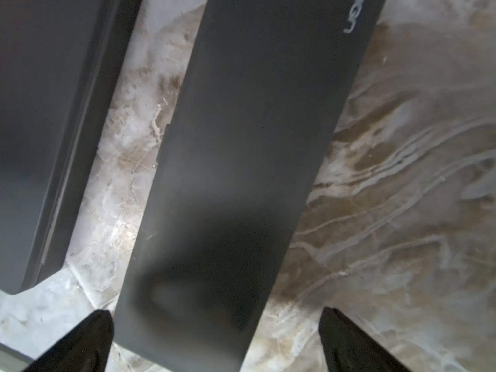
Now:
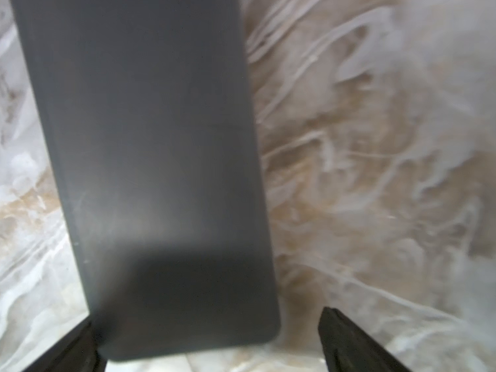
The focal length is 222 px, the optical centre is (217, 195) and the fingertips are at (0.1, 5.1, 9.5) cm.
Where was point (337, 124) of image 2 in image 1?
[457, 232]
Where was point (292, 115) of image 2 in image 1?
[418, 219]
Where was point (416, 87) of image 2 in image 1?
out of view
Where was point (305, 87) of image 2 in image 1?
[433, 199]
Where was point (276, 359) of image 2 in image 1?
out of view
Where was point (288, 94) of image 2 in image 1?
[417, 203]
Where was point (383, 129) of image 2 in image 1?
out of view
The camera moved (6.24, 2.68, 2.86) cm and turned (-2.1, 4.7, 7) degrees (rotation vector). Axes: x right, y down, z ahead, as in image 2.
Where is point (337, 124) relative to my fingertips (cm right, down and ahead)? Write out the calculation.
In image 1: (457, 232)
Lens distortion: small
Corrected for the turn = (457, 232) rotated by (2.1, -4.7, -7) degrees = (422, 195)
Disparity in x = 422 − 337 = 85 px
Pixels from centre = 422 − 217 = 205 px
Depth = (focal length × move right − pixels from centre × move ahead) / disparity = (222 × 6.24 − 205 × 2.86) / 85 = (1385.28 − 586.3) / 85 = 798.98 / 85 = 9.4 cm
Right of the camera ≈ 5.1 cm
Down from the camera ≈ -2.8 cm
Offset = (right, down, depth) − fingertips = (5.1, -2.8, 9.4) − (0.1, 5.1, 9.5) = (5.0, -7.9, -0.1) cm
Between the fingers? no
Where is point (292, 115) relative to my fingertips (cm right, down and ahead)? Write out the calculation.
In image 1: (418, 219)
Lens distortion: small
Corrected for the turn = (418, 219) rotated by (2.1, -4.7, -7) degrees = (388, 188)
Disparity in x = 388 − 292 = 96 px
Pixels from centre = 388 − 217 = 171 px
Depth = (focal length × move right − pixels from centre × move ahead) / disparity = (222 × 6.24 − 171 × 2.86) / 96 = (1385.28 − 489.06) / 96 = 896.22 / 96 = 9.3 cm
Right of the camera ≈ 3.2 cm
Down from the camera ≈ -3.2 cm
Offset = (right, down, depth) − fingertips = (3.2, -3.2, 9.3) − (0.1, 5.1, 9.5) = (3.1, -8.3, -0.2) cm
Between the fingers? no
